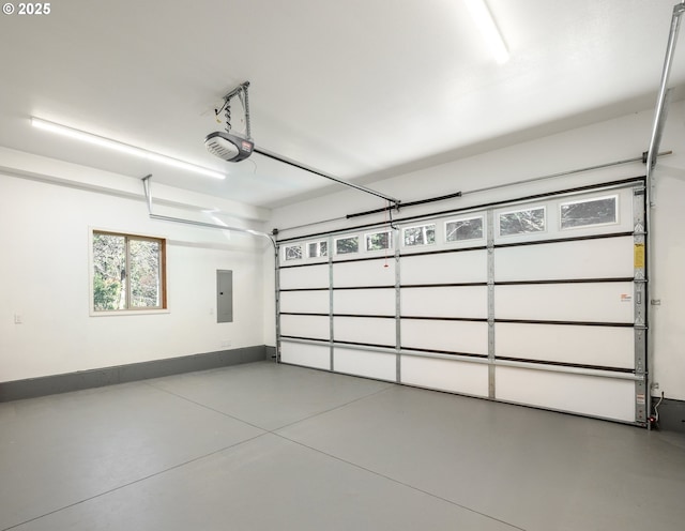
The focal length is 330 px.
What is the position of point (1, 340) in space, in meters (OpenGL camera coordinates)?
(-4.60, -1.02, -4.45)

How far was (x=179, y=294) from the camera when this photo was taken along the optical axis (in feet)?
20.7

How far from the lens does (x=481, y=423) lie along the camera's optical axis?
3662 mm

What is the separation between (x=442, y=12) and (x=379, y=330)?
4459 millimetres

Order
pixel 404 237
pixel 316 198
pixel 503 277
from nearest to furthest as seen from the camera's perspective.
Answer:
pixel 503 277 < pixel 404 237 < pixel 316 198

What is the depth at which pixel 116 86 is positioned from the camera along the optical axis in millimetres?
3100

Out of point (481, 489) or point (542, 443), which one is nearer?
point (481, 489)

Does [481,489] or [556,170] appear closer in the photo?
[481,489]

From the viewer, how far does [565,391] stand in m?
3.94

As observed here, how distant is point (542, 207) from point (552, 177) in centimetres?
38

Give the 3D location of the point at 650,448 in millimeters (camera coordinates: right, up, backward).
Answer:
(2817, -1671, -3021)

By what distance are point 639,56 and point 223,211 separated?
6.51 m

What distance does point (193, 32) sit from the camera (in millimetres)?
2479

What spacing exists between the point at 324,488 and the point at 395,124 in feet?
12.2

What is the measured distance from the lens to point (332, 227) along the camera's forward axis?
6.44 m

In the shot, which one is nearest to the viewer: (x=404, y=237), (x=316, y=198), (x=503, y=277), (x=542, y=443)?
(x=542, y=443)

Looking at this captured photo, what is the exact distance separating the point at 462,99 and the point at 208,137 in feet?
8.43

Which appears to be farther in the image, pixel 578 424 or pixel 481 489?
pixel 578 424

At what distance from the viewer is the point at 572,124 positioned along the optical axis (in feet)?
12.8

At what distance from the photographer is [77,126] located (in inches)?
152

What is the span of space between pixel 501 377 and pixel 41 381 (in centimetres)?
642

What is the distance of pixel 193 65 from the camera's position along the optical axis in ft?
9.29

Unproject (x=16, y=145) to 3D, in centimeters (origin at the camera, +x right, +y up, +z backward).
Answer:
(-429, 158, -434)
